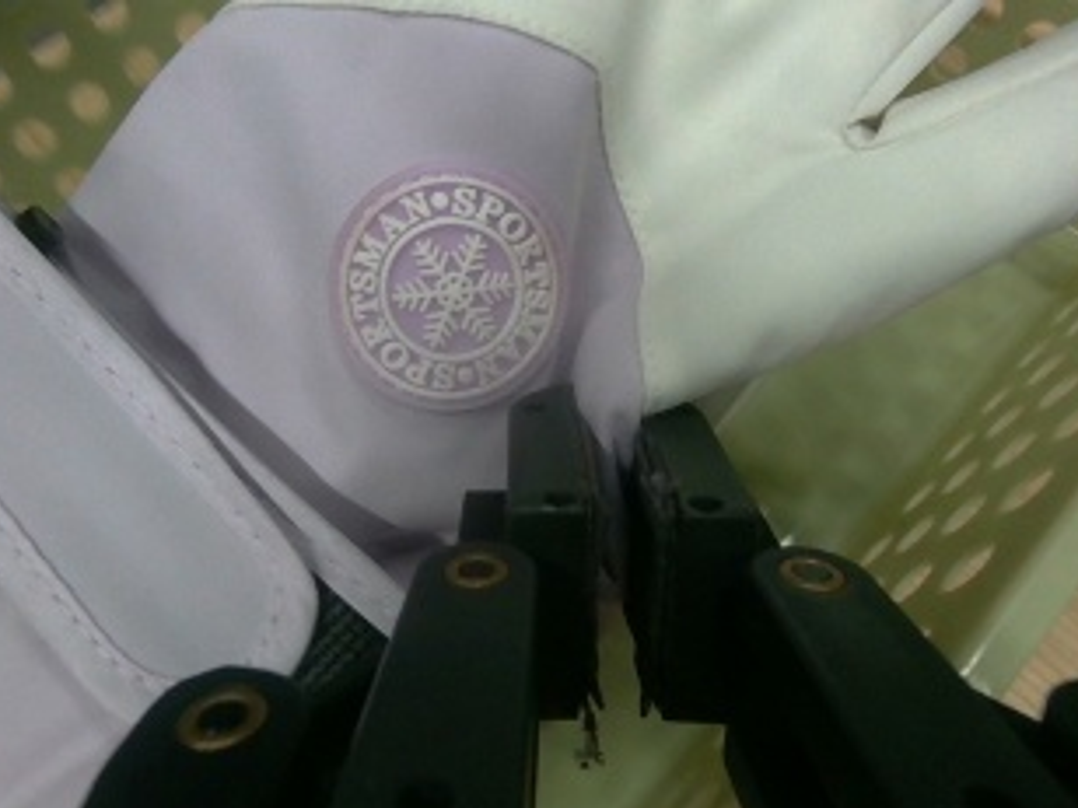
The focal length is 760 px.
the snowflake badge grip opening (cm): 2.9
